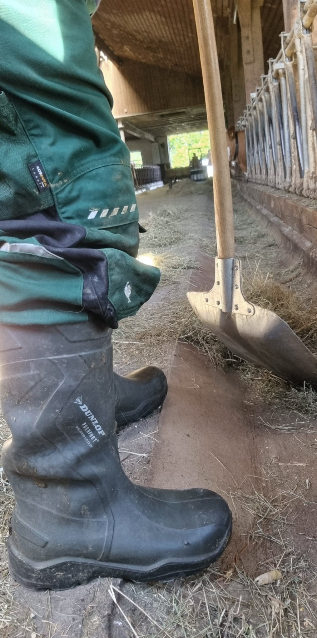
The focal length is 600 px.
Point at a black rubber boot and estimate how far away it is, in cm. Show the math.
Pixel: (138, 393)
Edges: (115, 420), (161, 370)
Span in pixels = √((161 − 115)² + (420 − 370)²) = 68 px
Physical span ≈ 12.0 cm
Distance from the camera = focal length × physical span ÷ span in pixels = 600 × 12.0 ÷ 68 = 105.9 cm
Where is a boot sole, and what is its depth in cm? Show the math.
Pixel: (97, 568)
Edges: (11, 574), (220, 555)
Span in pixels = √((220 − 11)² + (574 − 555)²) = 210 px
Physical span ≈ 32.5 cm
Distance from the camera = focal length × physical span ÷ span in pixels = 600 × 32.5 ÷ 210 = 92.9 cm
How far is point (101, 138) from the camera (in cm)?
91.8
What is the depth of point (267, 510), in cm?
98.9
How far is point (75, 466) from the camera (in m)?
0.926
